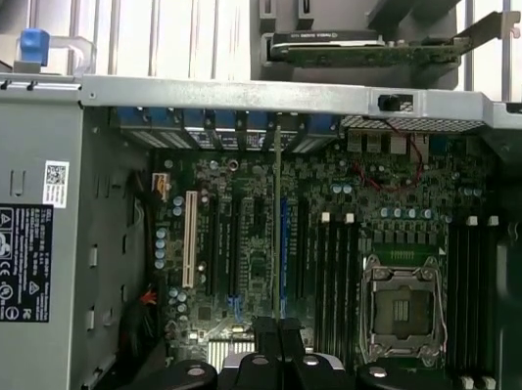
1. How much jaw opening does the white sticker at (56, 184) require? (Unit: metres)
0.013 metres
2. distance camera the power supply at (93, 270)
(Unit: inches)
9.3 inches
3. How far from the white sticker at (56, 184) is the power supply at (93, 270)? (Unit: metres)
0.060 metres
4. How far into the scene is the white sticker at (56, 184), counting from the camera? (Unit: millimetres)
210 millimetres
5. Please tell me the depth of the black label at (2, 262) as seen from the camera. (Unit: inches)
8.2 inches
